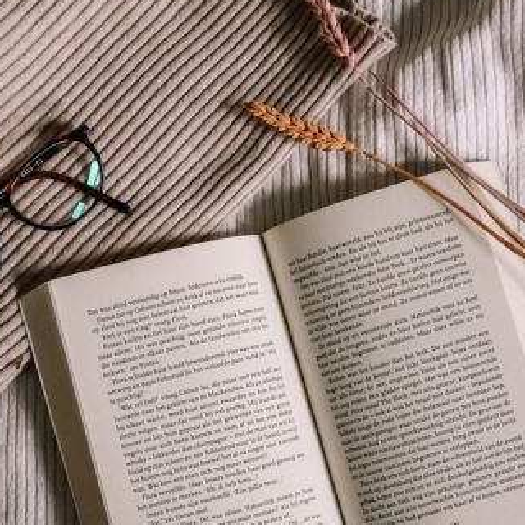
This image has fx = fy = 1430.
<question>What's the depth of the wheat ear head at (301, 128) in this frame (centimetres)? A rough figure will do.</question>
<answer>About 76 centimetres.</answer>
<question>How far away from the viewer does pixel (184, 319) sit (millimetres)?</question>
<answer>The camera is 763 millimetres from pixel (184, 319).</answer>
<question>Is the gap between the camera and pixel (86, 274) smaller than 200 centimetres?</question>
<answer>yes</answer>
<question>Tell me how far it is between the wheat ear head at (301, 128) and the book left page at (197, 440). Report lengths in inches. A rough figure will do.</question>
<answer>approx 7 inches</answer>
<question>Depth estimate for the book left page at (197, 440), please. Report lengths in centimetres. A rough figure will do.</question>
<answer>It's roughly 76 centimetres from the lens.</answer>
